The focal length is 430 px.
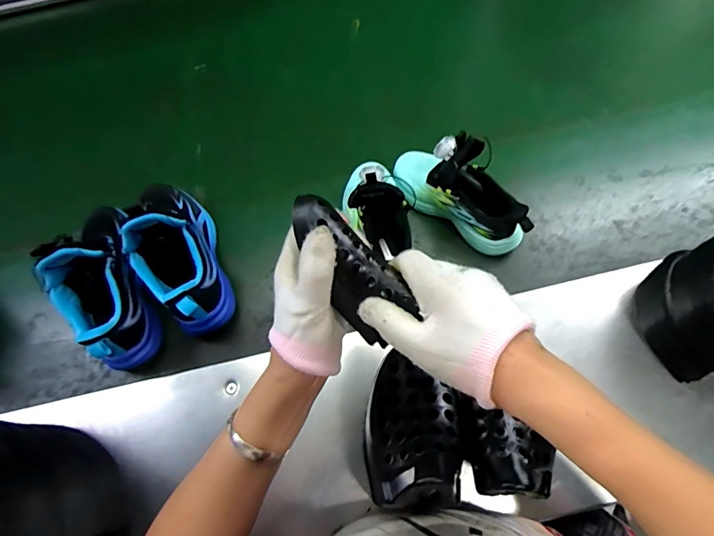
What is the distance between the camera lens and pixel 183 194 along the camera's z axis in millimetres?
613

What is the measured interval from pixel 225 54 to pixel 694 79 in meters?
0.794

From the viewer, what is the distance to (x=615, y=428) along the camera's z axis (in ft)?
0.813

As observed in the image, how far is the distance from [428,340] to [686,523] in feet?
0.550

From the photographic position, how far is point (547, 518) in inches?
17.79

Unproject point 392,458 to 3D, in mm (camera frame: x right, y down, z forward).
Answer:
(29, 155, 354)

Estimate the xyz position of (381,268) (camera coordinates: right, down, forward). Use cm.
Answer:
(1.7, 0.0, 30.9)

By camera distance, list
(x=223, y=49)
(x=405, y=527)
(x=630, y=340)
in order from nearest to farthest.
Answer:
(x=405, y=527), (x=630, y=340), (x=223, y=49)

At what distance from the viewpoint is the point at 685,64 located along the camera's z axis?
67.5 centimetres

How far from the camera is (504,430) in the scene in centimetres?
35.6

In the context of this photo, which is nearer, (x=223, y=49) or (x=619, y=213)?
(x=619, y=213)

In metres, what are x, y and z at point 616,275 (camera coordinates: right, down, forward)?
(0.323, 0.009, 0.541)

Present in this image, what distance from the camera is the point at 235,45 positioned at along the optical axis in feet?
2.736

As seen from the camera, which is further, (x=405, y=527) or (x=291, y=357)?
(x=405, y=527)

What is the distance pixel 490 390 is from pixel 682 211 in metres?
0.505

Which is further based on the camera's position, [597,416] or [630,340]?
[630,340]

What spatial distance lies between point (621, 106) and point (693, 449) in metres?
0.492

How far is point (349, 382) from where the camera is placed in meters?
0.603

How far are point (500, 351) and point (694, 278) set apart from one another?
316 millimetres

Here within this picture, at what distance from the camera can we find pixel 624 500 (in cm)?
24.7

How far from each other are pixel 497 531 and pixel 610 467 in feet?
0.634

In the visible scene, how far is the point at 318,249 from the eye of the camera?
29.2 cm

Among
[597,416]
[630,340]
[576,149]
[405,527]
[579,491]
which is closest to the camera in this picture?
[597,416]
